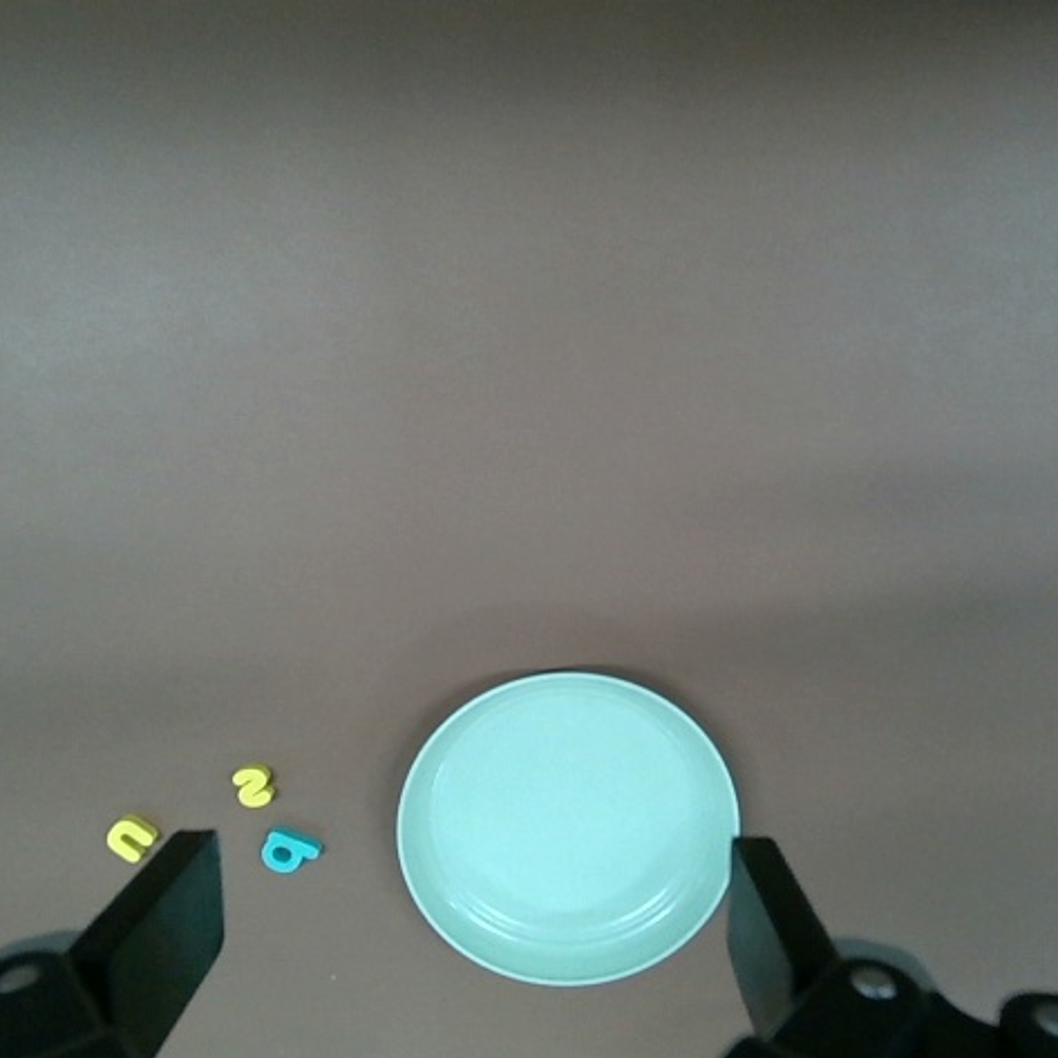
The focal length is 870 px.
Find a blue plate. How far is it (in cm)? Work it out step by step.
Position in the image: (567, 826)
Opposite edges: (399, 829), (737, 829)
Size in the image = 737 − 399 = 338 px
Physical size ≈ 19.6 cm
Distance = focal length × physical size ÷ size in the image = 870 × 19.6 ÷ 338 = 50.4 cm
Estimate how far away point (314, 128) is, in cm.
45.1
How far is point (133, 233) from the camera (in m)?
0.46
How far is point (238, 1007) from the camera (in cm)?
55.0
